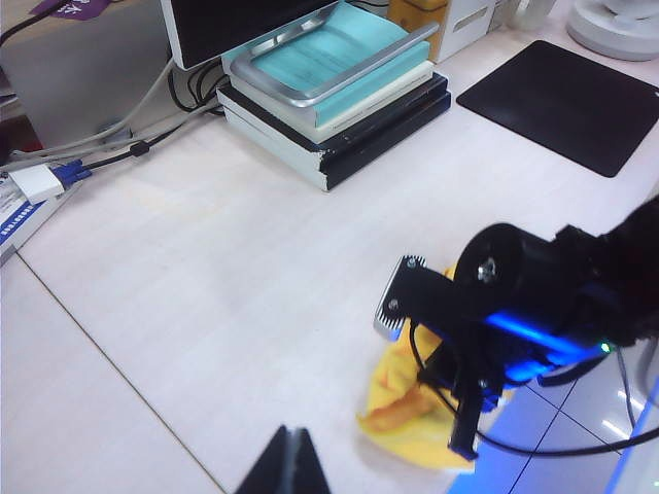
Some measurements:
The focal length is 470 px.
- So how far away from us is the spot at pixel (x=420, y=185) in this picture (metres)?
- About 0.642 metres.
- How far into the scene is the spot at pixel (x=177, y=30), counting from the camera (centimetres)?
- Somewhere near 43.7 centimetres.
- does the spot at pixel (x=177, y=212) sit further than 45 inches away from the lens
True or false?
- false
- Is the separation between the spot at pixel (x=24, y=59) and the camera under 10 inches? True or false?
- false
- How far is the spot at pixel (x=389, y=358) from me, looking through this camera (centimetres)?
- The spot at pixel (x=389, y=358) sits about 44.4 centimetres away.
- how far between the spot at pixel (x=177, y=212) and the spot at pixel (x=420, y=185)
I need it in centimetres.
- Best guess: 32.1 centimetres.
